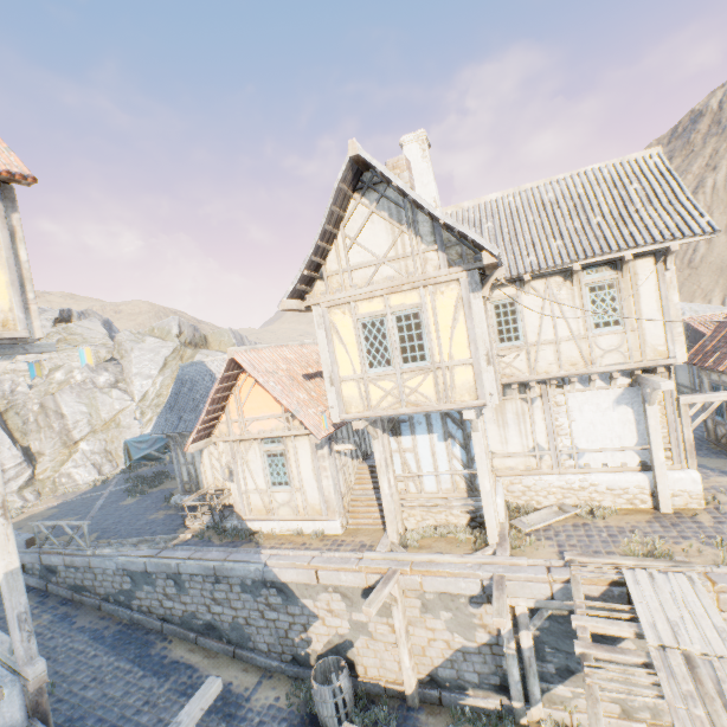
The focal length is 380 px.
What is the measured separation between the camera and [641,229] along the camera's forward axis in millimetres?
9711

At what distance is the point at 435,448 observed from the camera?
11116 millimetres

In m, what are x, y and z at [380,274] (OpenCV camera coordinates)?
(0.41, -2.12, 8.95)

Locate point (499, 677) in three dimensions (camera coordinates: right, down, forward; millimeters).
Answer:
(3183, 7372, 8937)

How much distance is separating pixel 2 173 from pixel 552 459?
47.7 ft

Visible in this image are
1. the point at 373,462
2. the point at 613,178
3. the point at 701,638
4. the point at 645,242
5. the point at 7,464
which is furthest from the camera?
the point at 7,464

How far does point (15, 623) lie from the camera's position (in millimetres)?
6834

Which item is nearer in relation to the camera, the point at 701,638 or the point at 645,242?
the point at 701,638

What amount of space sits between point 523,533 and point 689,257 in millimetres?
58197

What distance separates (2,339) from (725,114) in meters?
98.9

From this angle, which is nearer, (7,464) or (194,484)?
(194,484)

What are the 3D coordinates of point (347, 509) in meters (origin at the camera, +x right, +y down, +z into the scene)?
(-0.53, 4.90, 12.73)

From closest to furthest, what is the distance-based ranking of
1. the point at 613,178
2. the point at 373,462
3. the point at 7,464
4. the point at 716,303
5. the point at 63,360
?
the point at 613,178, the point at 373,462, the point at 7,464, the point at 63,360, the point at 716,303

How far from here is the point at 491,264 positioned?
7552 mm

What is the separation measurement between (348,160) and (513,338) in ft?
21.6

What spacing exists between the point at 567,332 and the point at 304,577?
9.89 meters

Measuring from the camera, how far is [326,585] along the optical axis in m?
10.3

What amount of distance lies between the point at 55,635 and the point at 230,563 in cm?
687

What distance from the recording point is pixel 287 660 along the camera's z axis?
11.0 m

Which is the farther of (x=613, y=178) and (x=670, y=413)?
(x=613, y=178)

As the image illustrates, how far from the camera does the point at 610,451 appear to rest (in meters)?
11.0

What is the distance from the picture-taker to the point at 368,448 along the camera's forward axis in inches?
610

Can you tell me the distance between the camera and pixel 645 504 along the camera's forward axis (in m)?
10.6
